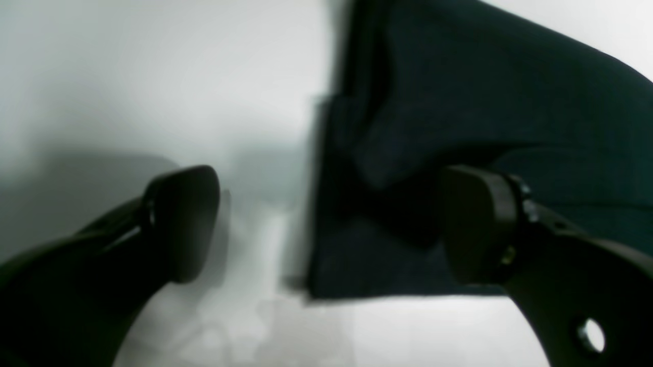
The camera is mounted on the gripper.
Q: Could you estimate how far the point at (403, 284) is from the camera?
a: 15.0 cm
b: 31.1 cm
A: a
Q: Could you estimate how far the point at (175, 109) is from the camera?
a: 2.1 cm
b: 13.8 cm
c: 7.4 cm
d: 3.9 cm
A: b
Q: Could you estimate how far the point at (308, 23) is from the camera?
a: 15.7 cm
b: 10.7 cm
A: a
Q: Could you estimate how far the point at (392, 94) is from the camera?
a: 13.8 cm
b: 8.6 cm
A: a
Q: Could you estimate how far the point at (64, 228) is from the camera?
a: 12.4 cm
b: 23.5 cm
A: a
